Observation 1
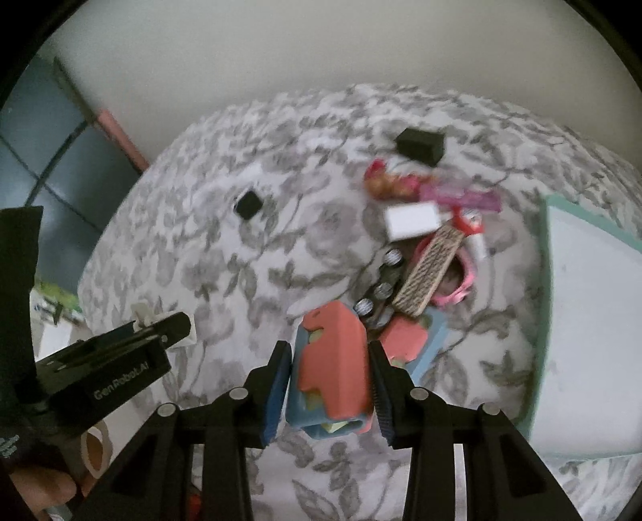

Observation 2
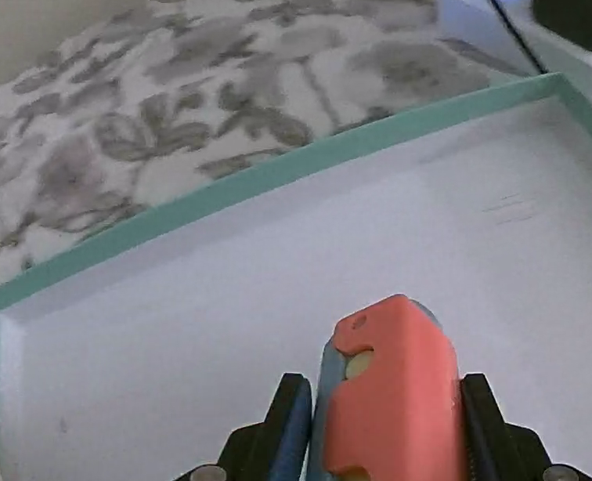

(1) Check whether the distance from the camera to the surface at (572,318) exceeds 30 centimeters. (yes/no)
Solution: No.
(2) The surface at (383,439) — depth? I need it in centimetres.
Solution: 9.3
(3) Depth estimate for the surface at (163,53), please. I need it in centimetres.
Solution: 32.2
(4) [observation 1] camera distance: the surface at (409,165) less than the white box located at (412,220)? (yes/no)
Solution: No.
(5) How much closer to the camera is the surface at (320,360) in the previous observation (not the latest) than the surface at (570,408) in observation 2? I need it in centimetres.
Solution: 3.3
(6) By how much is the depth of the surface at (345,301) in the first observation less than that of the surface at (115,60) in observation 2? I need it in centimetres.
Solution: 12.8
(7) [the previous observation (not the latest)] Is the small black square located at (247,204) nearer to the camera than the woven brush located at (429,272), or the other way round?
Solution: woven brush
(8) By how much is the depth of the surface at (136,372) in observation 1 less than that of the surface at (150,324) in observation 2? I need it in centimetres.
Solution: 12.6
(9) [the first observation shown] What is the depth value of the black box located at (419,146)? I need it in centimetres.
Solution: 23.6
